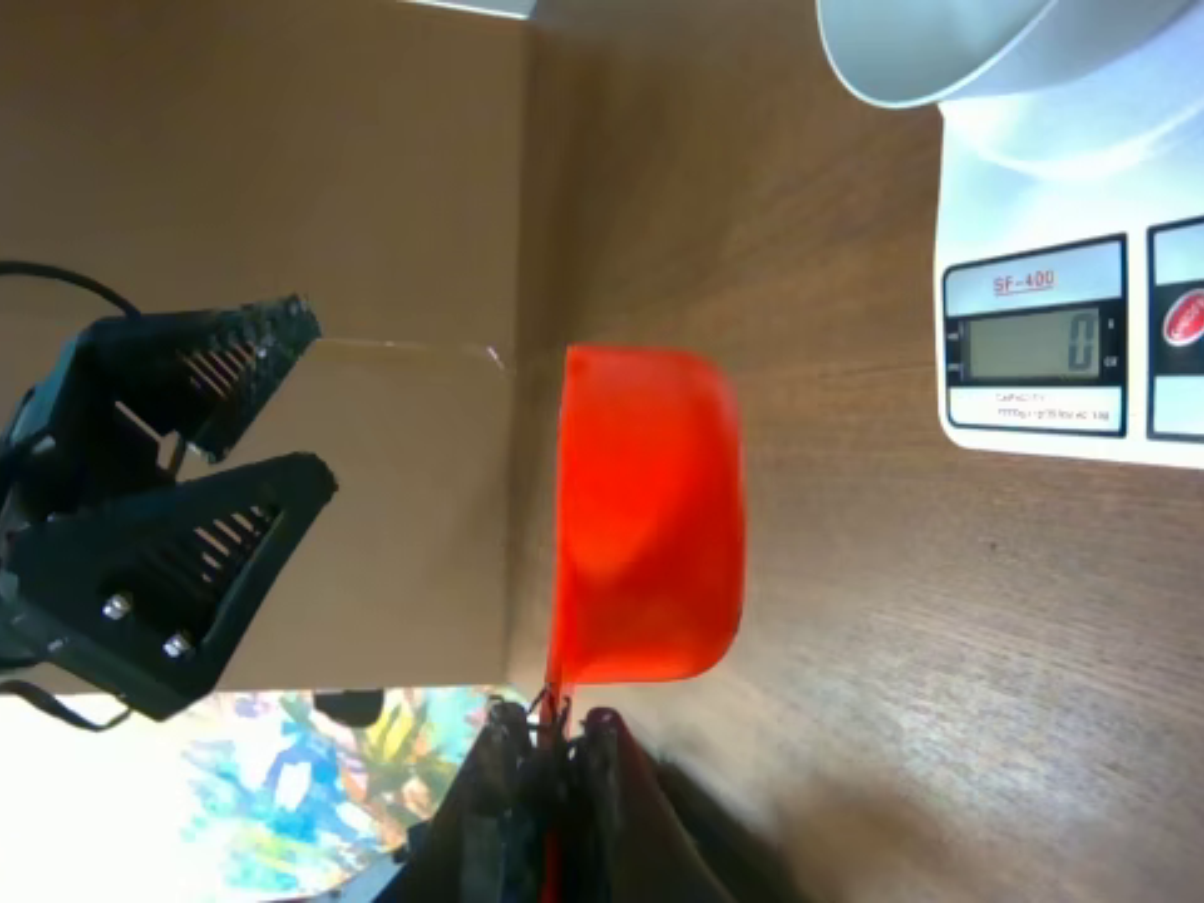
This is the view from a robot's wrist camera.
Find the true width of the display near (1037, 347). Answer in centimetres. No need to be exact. 2 cm
